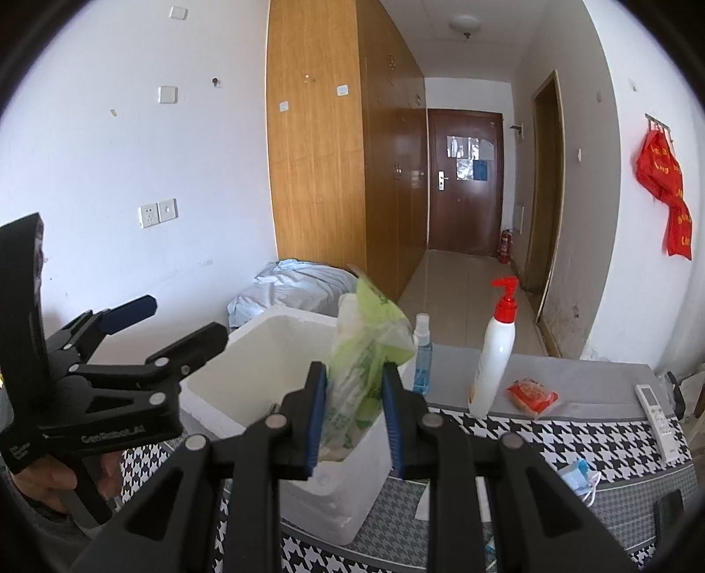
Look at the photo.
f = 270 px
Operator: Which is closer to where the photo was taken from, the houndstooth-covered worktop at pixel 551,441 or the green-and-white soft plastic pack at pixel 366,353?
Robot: green-and-white soft plastic pack
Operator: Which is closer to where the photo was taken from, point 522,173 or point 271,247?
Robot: point 271,247
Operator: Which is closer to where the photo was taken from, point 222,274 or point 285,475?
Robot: point 285,475
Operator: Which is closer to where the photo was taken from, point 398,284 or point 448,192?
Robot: point 398,284
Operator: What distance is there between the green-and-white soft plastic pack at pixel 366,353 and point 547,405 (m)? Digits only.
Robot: 0.36
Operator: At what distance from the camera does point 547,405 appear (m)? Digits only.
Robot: 0.30
